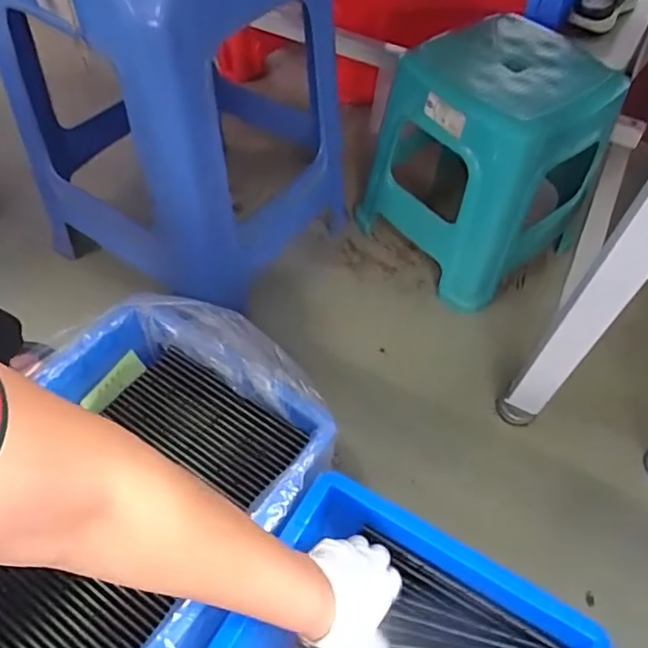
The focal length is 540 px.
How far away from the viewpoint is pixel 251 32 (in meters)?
1.121

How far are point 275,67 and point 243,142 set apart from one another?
1.081 feet

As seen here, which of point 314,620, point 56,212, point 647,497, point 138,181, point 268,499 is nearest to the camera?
point 314,620

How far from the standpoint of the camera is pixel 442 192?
974mm

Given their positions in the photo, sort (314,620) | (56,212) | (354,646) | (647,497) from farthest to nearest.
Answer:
(56,212) → (647,497) → (354,646) → (314,620)

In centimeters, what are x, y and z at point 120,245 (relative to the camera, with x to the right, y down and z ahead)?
(-26.9, -10.2, 72.9)

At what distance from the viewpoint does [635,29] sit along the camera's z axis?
137.5 centimetres

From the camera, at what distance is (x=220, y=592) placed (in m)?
0.349

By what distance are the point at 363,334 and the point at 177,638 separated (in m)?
0.458

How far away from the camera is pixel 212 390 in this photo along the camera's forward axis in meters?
0.640

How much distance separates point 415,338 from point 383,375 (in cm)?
7.7

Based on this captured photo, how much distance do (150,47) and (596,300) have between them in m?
0.487

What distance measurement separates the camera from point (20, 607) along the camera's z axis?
51.7 centimetres

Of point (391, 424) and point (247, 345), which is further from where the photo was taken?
point (391, 424)

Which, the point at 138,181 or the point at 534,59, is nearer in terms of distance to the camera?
the point at 534,59

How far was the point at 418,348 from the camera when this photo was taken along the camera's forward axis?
78.1 cm

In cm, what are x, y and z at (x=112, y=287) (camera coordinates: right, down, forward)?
(-37.2, -6.3, 96.6)

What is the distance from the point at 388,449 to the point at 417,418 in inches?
2.35

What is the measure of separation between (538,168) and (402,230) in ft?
0.745

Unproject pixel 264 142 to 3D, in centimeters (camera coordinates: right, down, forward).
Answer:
(-10.7, -32.1, 99.5)

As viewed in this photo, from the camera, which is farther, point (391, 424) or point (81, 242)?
point (81, 242)

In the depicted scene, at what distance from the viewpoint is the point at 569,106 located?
25.84 inches

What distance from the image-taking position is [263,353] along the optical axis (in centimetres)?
63.1
